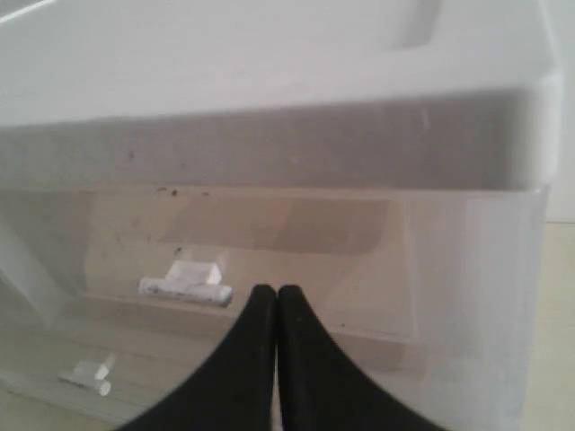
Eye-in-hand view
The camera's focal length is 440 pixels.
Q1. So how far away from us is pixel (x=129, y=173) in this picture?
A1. 10.2 centimetres

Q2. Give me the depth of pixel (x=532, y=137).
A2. 6.4 centimetres

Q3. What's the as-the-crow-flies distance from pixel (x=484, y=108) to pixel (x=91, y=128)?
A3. 8.0 centimetres

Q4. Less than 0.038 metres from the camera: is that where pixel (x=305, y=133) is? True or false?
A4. False

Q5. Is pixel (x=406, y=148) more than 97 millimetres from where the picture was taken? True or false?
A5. False

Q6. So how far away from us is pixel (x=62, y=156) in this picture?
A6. 10.9 centimetres

